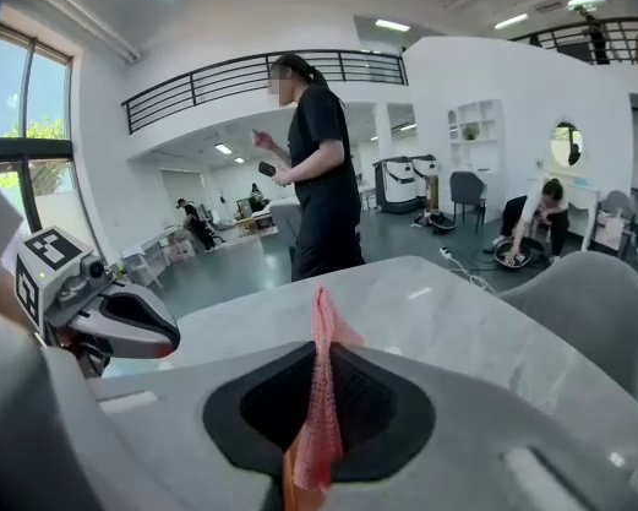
Need depth of the spot at x=222, y=311 from the camera. (in meters) Number only.
0.38
Need depth of the spot at x=434, y=161 from the camera. (in meters) Number only.
3.02
Need depth of the spot at x=420, y=143 from the camera. (in meters) Number only.
3.32
Need depth of the spot at x=429, y=221 from the camera. (in meters) Number only.
2.36
